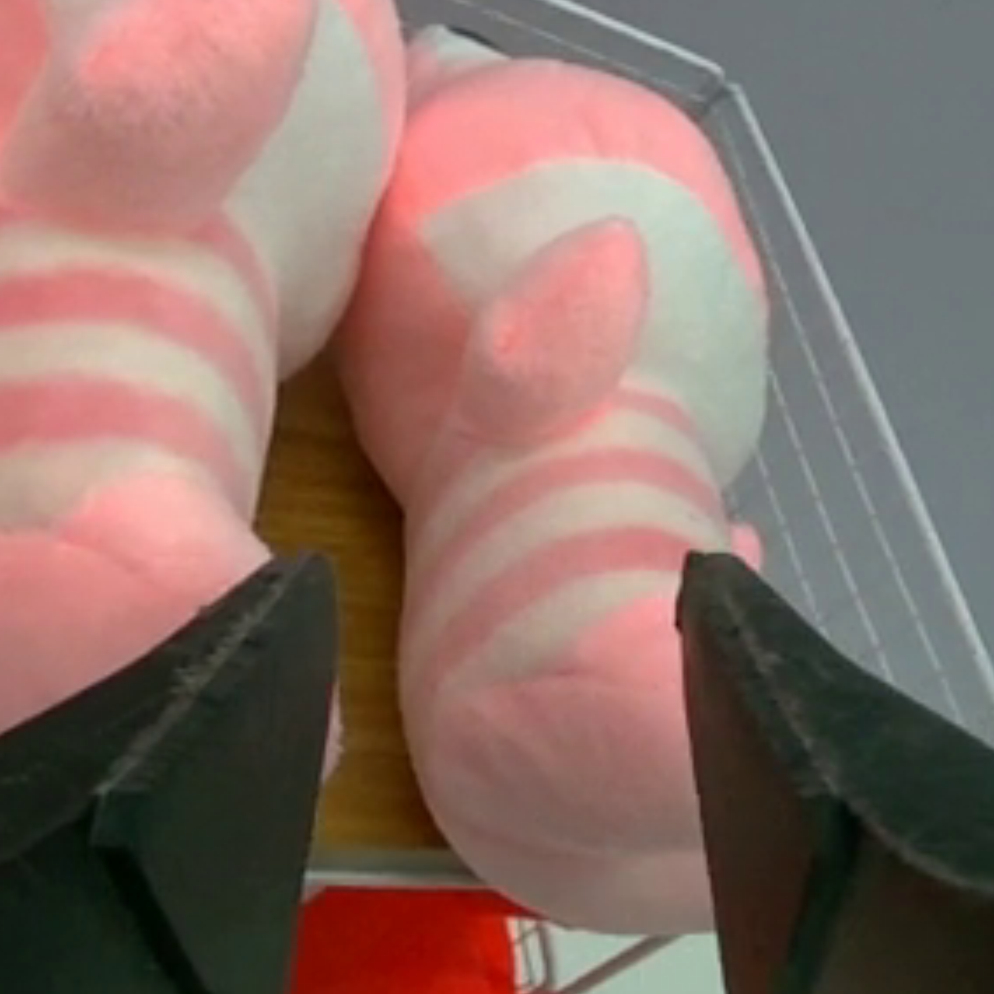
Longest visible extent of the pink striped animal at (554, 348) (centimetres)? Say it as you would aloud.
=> Fifteen centimetres.
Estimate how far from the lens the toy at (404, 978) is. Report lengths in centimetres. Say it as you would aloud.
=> Thirty-three centimetres.
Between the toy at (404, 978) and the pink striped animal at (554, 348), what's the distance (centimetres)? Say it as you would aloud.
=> Nineteen centimetres.
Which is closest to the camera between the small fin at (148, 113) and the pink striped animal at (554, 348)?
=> The small fin.
